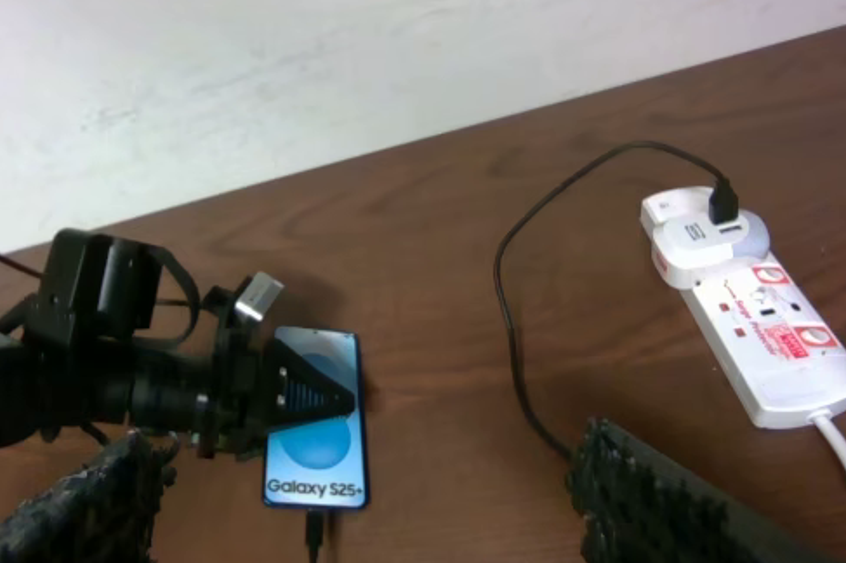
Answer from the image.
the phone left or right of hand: left
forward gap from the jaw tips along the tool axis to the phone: 24 cm
